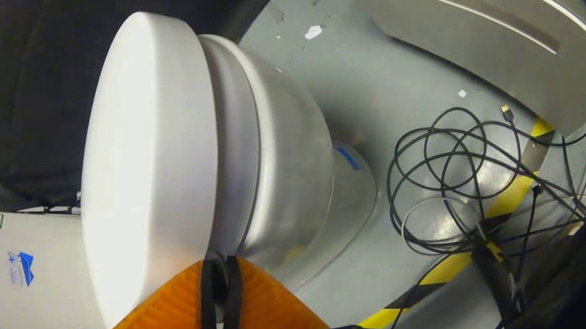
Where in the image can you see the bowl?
(284, 167)

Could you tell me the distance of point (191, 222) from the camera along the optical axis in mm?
119

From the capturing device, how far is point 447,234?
36.9 cm

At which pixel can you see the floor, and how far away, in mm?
[391,83], 456 mm

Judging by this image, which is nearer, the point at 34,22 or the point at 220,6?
the point at 34,22

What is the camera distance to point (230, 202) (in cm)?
13.4

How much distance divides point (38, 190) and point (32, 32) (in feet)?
2.410

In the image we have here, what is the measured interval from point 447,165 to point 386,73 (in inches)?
8.31

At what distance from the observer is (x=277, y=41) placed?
62.7 centimetres

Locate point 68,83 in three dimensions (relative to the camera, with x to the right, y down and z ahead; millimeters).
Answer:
(-671, -292, 623)

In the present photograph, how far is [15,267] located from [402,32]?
31.11 inches

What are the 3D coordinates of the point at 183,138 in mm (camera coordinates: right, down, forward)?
(-48, -13, 116)

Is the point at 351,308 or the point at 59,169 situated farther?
the point at 59,169

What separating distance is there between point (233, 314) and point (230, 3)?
949 mm

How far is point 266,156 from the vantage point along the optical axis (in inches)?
5.61

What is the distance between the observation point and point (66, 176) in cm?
83.9

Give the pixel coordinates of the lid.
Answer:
(147, 163)

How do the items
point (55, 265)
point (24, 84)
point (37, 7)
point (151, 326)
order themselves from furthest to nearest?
1. point (24, 84)
2. point (37, 7)
3. point (55, 265)
4. point (151, 326)

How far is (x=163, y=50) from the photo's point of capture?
0.126m

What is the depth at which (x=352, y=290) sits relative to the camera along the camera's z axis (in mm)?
445
